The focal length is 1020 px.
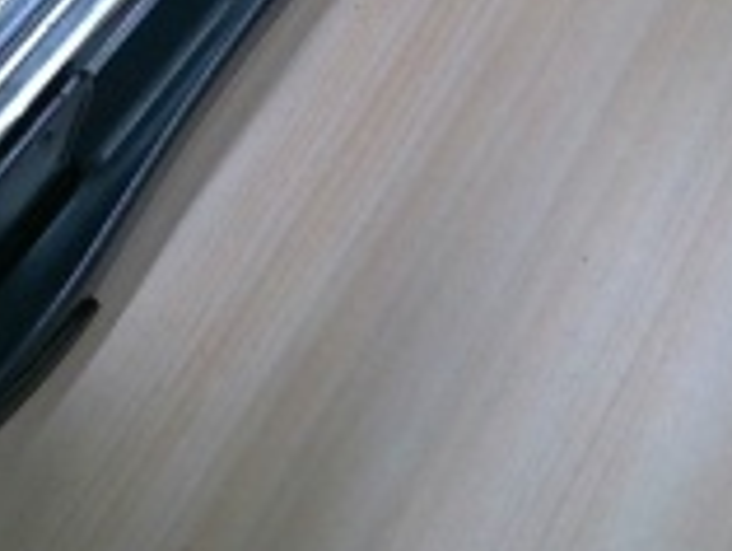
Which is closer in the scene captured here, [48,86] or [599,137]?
[48,86]

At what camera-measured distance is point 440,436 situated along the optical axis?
0.197m

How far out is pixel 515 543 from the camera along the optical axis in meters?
0.194

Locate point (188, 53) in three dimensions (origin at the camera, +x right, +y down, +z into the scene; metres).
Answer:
(-0.034, -0.043, 0.190)

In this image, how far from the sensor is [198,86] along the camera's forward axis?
0.626ft

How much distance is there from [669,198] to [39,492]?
5.40 inches

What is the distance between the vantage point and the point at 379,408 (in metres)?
0.197

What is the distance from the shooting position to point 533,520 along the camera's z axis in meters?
0.196

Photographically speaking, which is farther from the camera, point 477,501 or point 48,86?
point 477,501

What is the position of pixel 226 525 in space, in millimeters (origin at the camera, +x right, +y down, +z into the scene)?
(-26, 45, 188)

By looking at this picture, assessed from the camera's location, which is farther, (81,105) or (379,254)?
(379,254)

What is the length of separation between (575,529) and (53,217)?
11.2 cm

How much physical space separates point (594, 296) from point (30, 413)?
0.366 ft

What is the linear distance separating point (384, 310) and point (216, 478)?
0.045 meters

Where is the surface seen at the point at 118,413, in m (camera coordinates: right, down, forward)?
(-0.047, 0.026, 0.190)

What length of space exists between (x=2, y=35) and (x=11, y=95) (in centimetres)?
1.2

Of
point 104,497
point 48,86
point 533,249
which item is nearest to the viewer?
point 48,86

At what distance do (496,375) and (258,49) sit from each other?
82 millimetres

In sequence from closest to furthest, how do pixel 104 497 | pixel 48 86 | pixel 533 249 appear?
pixel 48 86 < pixel 104 497 < pixel 533 249

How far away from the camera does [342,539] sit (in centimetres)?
19.0

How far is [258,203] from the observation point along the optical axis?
203 mm

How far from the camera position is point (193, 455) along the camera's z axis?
0.623 ft

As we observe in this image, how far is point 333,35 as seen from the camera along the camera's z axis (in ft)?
0.699
